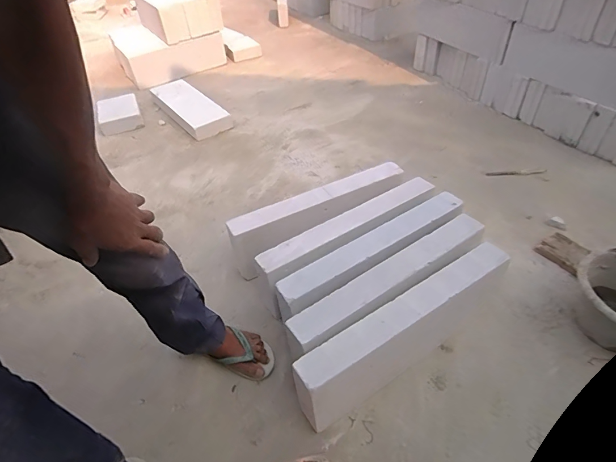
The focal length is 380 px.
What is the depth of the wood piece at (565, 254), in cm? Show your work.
Opposite edges: (534, 246), (576, 272)
True size ≈ 14.7 cm
Size in pixels = √((576 - 534)² + (272 - 246)²) = 49 px
Distance from the camera = focal length · true size / size in pixels = 380 · 14.7 / 49 = 114.0 cm
